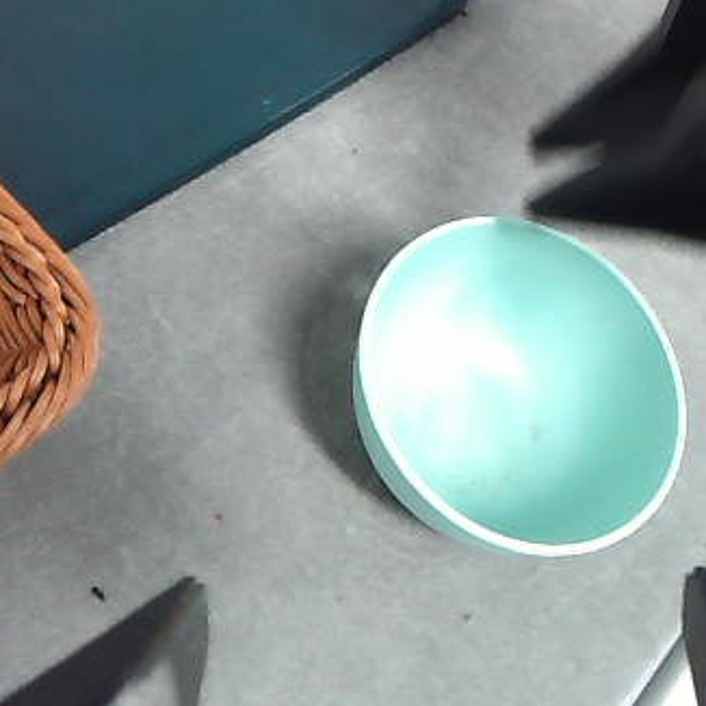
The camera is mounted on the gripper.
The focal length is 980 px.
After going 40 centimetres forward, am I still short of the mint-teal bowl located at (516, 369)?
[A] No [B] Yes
[A]
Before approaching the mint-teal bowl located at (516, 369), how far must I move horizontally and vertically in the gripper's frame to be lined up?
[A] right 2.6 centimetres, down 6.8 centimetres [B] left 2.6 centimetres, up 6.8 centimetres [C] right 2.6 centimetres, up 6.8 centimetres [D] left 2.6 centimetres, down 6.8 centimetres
[A]
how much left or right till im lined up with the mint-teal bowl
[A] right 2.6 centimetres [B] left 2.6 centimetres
[A]
